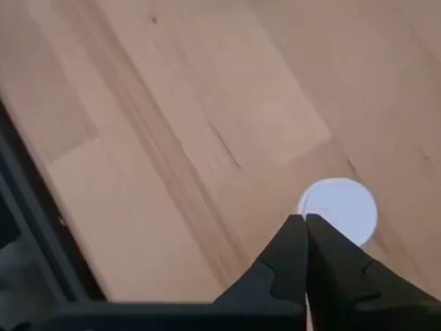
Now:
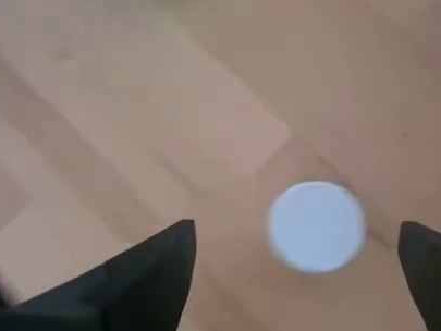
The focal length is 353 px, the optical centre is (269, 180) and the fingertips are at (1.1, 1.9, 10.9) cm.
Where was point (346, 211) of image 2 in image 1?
[370, 210]
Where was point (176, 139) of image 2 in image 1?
[232, 118]
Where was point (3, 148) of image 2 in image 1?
[83, 86]
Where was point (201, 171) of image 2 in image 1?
[248, 150]
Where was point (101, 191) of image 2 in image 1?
[160, 147]
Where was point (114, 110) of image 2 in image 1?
[185, 79]
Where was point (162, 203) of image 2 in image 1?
[208, 169]
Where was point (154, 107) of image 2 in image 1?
[218, 84]
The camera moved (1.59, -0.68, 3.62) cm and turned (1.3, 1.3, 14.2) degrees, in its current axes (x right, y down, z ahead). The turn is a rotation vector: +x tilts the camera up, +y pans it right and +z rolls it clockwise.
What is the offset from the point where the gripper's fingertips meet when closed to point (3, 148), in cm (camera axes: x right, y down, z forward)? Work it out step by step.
In image 1: (83, 86)
Lens distortion: small
Corrected for the turn = (83, 86) rotated by (-1.3, -1.3, -14.2) degrees = (57, 143)
Shift in x = 57 − 3 = 54 px
Pixels from centre = 57 − 269 = -212 px
Depth = (focal length × move right − pixels from centre × move ahead) / shift = (353 × 1.59 − (-212) × 3.62) / 54 = (561.27 − (-767.44)) / 54 = 1328.71 / 54 = 24.6 cm
Right of the camera ≈ -18.7 cm
Down from the camera ≈ -2.3 cm
Offset = (right, down, depth) − fingertips = (-18.7, -2.3, 24.6) − (1.1, 1.9, 10.9) = (-19.8, -4.2, 13.7) cm
Between the fingers? no
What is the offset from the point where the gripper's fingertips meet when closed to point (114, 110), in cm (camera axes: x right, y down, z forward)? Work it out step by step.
In image 1: (185, 79)
Lens distortion: small
Corrected for the turn = (185, 79) rotated by (-1.3, -1.3, -14.2) degrees = (156, 112)
Shift in x = 156 − 114 = 42 px
Pixels from centre = 156 − 269 = -113 px
Depth = (focal length × move right − pixels from centre × move ahead) / shift = (353 × 1.59 − (-113) × 3.62) / 42 = (561.27 − (-409.06)) / 42 = 970.33 / 42 = 23.1 cm
Right of the camera = (x − centre x) × depth / focal length = (114 − 269) × 23.1 / 353 = -10.1 cm
Down from the camera = (y − centre y) × depth / focal length = (110 − 180) × 23.1 / 353 = -4.6 cm
Offset = (right, down, depth) − fingertips = (-10.1, -4.6, 23.1) − (1.1, 1.9, 10.9) = (-11.2, -6.5, 12.2) cm
Between the fingers? no
